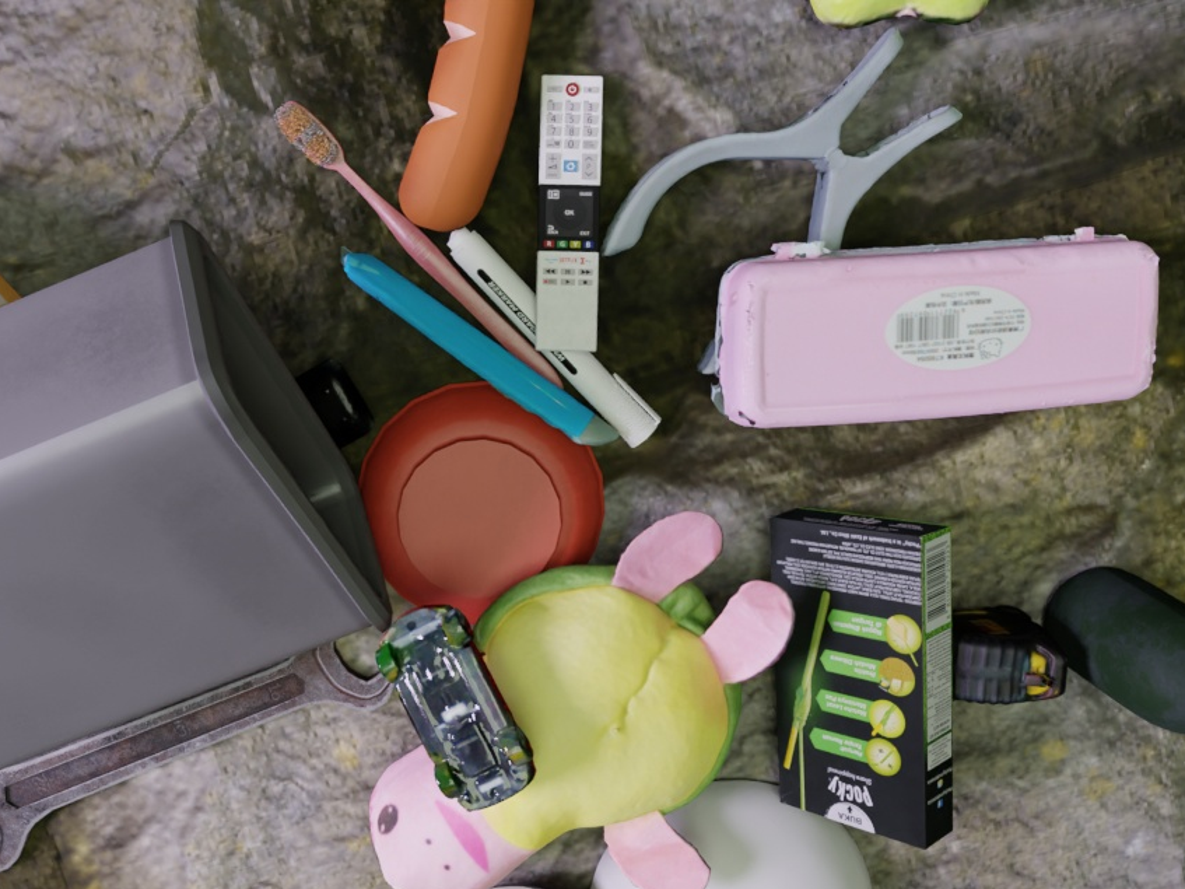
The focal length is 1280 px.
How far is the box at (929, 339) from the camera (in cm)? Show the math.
Edge pixels: (712, 339), (1157, 314)
Actual size parallel to the image plane ~ 20.1 cm
Apparent size = sqrt((1157 - 712)**2 + (339 - 314)**2) = 446 px
Distance from the camera = focal length * actual size / apparent size = 1280 * 20.1 / 446 = 57.7 cm
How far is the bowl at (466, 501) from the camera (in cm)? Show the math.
Edge pixels: (362, 498), (604, 498)
Actual size parallel to the image plane ~ 11.6 cm
Apparent size = 604 - 362 = 242 px
Distance from the camera = focal length * actual size / apparent size = 1280 * 11.6 / 242 = 61.4 cm
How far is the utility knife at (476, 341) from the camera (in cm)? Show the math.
Edge pixels: (343, 255), (605, 444)
Actual size parallel to the image plane ~ 15.1 cm
Apparent size = sqrt((605 - 343)**2 + (444 - 255)**2) = 323 px
Distance from the camera = focal length * actual size / apparent size = 1280 * 15.1 / 323 = 59.8 cm
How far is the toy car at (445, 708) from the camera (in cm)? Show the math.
Edge pixels: (407, 612), (501, 802)
Actual size parallel to the image plane ~ 9.2 cm
Apparent size = sqrt((501 - 407)**2 + (802 - 612)**2) = 212 px
Distance from the camera = focal length * actual size / apparent size = 1280 * 9.2 / 212 = 55.5 cm
